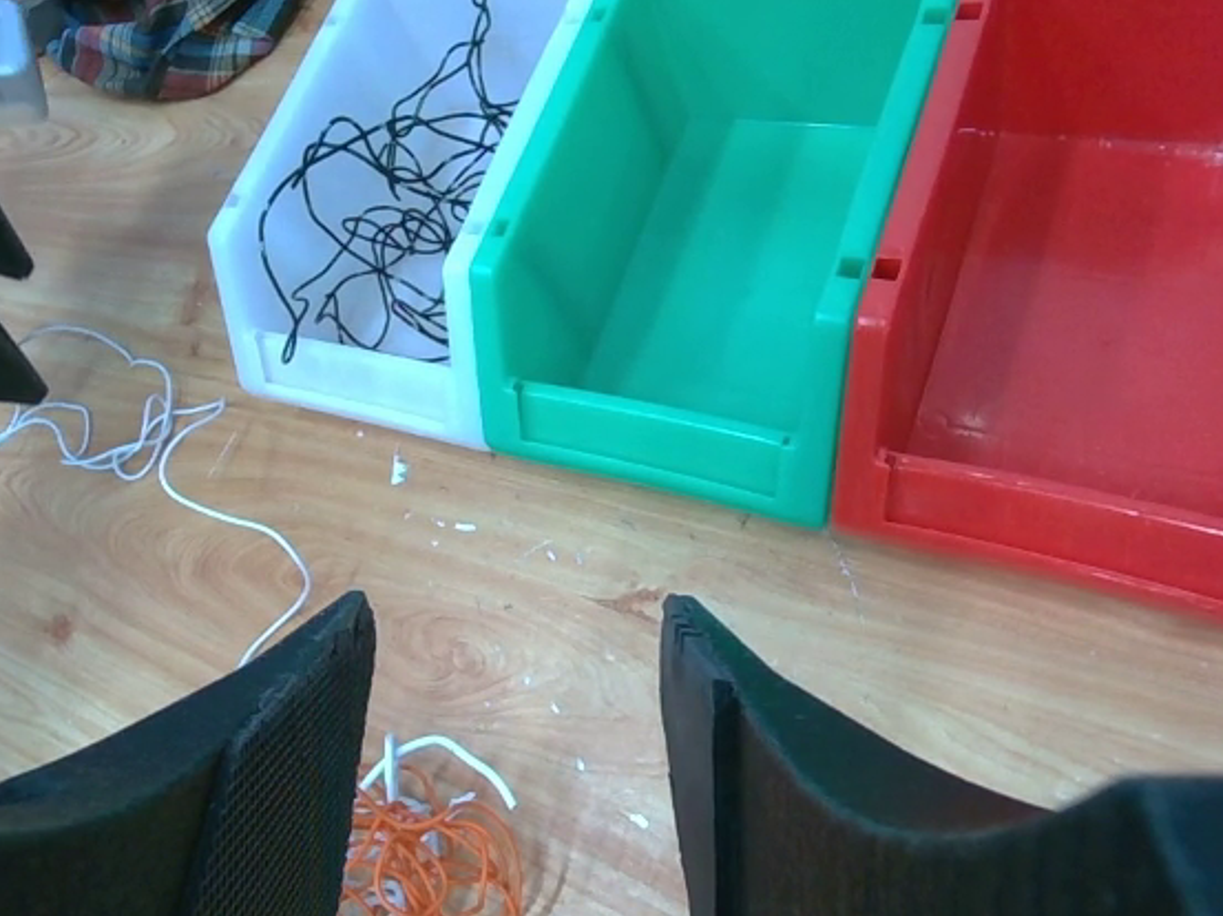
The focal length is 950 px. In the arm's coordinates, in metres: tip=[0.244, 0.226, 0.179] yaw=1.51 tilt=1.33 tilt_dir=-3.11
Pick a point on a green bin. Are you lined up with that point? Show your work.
Green bin: pixel (680, 240)
Where the gripper would land, going straight down: (733, 783)
Gap right in the picture ≈ -0.003 m
Gap up in the picture ≈ 0.205 m
Picture right, in the arm's axes = (cos(yaw), sin(yaw)) = (cos(1.51), sin(1.51)) = (0.061, 0.998)
Picture up, in the arm's axes = (-sin(yaw), cos(yaw)) = (-0.998, 0.061)
Move = gap right * picture right + gap up * picture up = -0.003 * (0.061, 0.998) + 0.205 * (-0.998, 0.061) = (-0.205, 0.010) m
Target = tip + move = (0.244, 0.226) + (-0.205, 0.010) = (0.039, 0.236) m
Length of the move = sqrt((-0.205)^2 + 0.010^2) = 0.205 m
Lined up (within 0.02 m)? 0.205 >= 0.02, so no
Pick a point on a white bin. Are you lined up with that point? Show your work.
White bin: pixel (399, 18)
Where the gripper would land, going straight down: (733, 783)
Gap right in the picture ≈ -0.102 m
Gap up in the picture ≈ 0.301 m
Picture right, in the arm's axes = (cos(yaw), sin(yaw)) = (cos(1.51), sin(1.51)) = (0.061, 0.998)
Picture up, in the arm's axes = (-sin(yaw), cos(yaw)) = (-0.998, 0.061)
Move = gap right * picture right + gap up * picture up = -0.102 * (0.061, 0.998) + 0.301 * (-0.998, 0.061) = (-0.307, -0.083) m
Target = tip + move = (0.244, 0.226) + (-0.307, -0.083) = (-0.063, 0.143) m
Length of the move = sqrt((-0.307)^2 + (-0.083)^2) = 0.318 m
Lined up (within 0.02 m)? 0.318 >= 0.02, so no
